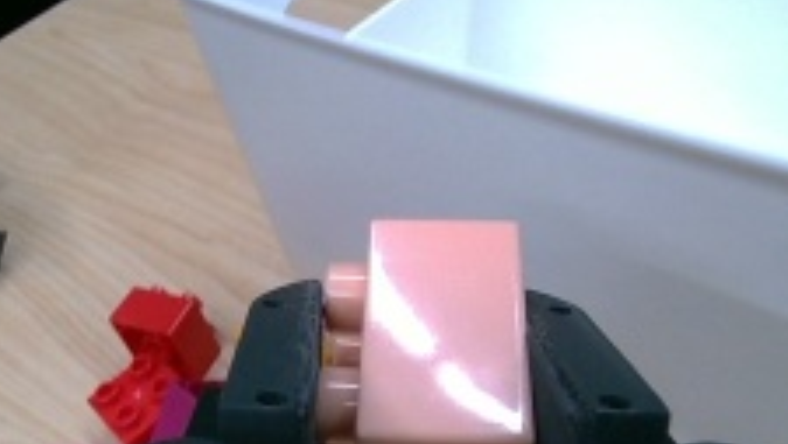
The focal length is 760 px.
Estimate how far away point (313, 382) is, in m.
0.083
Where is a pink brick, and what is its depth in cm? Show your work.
Position in the image: (443, 368)
Endpoints: (362, 379), (527, 379)
Size in pixels = 527 - 362 = 165 px
Physical size ≈ 2.0 cm
Distance = focal length × physical size / size in pixels = 760 × 2.0 / 165 = 9.2 cm
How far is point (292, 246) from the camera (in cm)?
26.8
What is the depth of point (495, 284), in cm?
9.9
